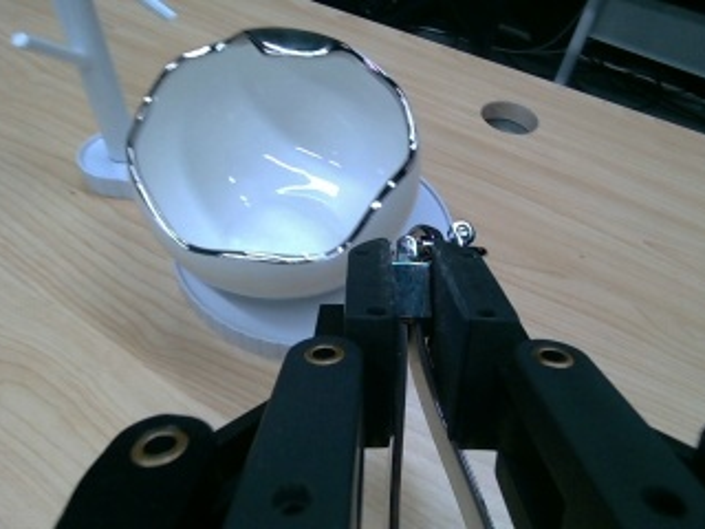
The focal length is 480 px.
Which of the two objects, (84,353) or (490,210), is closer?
(84,353)

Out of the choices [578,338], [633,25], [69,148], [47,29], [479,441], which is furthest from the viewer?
[633,25]

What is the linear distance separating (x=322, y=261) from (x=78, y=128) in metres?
0.27

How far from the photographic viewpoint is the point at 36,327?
252mm

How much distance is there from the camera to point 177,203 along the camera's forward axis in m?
0.25

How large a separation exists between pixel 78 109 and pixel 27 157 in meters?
0.06

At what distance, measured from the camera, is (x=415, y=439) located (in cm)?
22.4

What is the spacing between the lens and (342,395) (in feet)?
0.21

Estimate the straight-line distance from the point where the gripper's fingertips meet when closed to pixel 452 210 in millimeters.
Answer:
226

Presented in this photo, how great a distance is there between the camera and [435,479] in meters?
0.21

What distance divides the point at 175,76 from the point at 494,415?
0.22 meters

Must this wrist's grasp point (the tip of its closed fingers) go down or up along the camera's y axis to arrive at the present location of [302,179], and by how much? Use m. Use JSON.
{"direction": "up", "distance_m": 0.055}

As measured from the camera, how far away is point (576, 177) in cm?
35.9

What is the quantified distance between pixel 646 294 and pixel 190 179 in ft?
0.92

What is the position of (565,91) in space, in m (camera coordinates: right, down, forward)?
(0.201, -0.163, 0.442)

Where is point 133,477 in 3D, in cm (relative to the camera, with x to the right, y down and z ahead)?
(-2.4, 2.4, 5.4)

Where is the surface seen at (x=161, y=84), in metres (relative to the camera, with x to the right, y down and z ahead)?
(-0.089, -0.085, 0.228)

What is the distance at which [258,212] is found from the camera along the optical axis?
267 mm

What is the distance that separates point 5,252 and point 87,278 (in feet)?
0.18

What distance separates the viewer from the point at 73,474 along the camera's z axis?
208 millimetres

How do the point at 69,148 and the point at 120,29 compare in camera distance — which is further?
the point at 120,29

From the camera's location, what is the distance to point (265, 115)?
0.881 feet

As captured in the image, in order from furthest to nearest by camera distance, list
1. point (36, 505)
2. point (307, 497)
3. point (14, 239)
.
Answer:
1. point (14, 239)
2. point (36, 505)
3. point (307, 497)

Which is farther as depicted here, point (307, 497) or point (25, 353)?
point (25, 353)

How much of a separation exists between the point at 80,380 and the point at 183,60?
16.1 centimetres

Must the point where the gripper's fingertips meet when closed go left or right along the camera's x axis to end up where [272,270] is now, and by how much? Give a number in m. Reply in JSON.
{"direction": "left", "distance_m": 0.046}

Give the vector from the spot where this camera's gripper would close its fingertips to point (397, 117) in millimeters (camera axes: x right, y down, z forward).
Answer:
(8, -76, 114)
